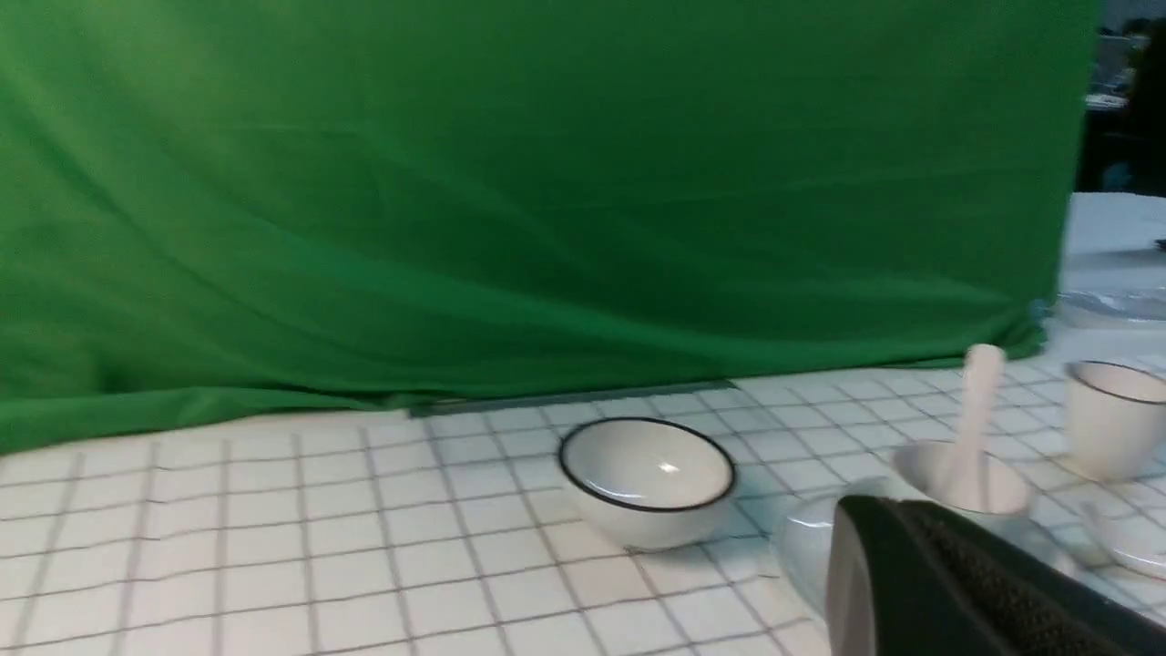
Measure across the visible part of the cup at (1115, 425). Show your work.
True span ≈ 9.2 cm
Opposite edges: (1115, 363), (1115, 481)
Span in the image = 481 − 363 = 118 px
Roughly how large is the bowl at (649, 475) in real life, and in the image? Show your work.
True span ≈ 10.3 cm
Opposite edges: (566, 483), (735, 483)
Span in the image = 735 − 566 = 169 px
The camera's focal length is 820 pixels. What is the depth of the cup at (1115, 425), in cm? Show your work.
Depth = focal length × true span / span in the image = 820 × 9.2 / 118 = 63.9 cm
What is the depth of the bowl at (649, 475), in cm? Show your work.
Depth = focal length × true span / span in the image = 820 × 10.3 / 169 = 50.0 cm
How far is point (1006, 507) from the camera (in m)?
0.45
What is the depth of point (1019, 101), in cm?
77.6
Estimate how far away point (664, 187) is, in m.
0.69
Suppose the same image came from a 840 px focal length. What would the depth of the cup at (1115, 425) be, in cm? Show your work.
Depth = focal length × true span / span in the image = 840 × 9.2 / 118 = 65.5 cm
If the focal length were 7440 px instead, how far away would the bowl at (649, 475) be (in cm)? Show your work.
Depth = focal length × true span / span in the image = 7440 × 10.3 / 169 = 453.4 cm
